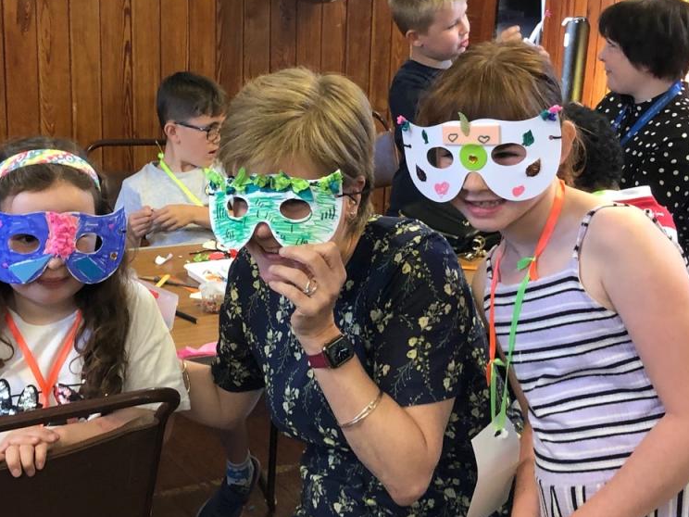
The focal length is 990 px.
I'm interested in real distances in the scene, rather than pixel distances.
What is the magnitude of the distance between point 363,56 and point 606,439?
361 cm

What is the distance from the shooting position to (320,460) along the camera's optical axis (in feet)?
5.19

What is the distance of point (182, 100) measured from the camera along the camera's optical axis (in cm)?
317

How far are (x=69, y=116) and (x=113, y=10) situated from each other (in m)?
0.48

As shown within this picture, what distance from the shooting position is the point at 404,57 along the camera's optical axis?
4895 mm

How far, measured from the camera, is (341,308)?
1521 mm

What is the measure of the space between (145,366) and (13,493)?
430 mm

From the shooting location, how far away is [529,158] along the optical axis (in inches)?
55.0

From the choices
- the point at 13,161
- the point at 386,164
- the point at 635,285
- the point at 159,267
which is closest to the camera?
the point at 635,285

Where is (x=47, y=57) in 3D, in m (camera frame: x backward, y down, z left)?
(-4.08, -0.83, 1.24)

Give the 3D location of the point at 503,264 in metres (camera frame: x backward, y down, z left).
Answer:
(-1.54, 0.01, -0.24)

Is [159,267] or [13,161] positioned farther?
[159,267]

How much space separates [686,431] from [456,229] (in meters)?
1.45

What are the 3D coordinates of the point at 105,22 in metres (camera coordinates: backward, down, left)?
(-4.15, -1.00, 1.01)

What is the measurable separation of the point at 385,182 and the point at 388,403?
2618mm

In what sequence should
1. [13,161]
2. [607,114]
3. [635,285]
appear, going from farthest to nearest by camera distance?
[607,114], [13,161], [635,285]

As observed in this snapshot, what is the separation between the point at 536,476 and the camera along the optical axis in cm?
152

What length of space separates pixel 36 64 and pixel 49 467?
301 centimetres

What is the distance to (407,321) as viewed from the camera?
1459 mm

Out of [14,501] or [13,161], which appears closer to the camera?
[14,501]

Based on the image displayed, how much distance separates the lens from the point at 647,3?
2.89 m

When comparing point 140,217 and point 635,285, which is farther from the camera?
point 140,217

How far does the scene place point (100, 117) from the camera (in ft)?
14.0
